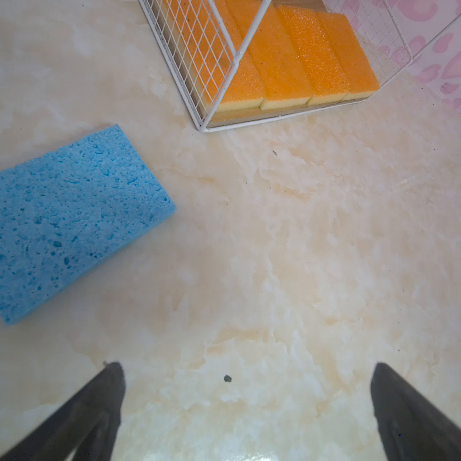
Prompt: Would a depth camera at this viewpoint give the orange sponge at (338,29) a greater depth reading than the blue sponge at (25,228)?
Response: yes

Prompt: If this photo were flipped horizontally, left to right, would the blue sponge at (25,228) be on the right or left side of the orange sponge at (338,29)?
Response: right

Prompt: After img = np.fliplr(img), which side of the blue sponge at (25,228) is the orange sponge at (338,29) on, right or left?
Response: left

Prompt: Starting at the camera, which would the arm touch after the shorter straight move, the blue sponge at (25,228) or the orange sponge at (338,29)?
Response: the blue sponge

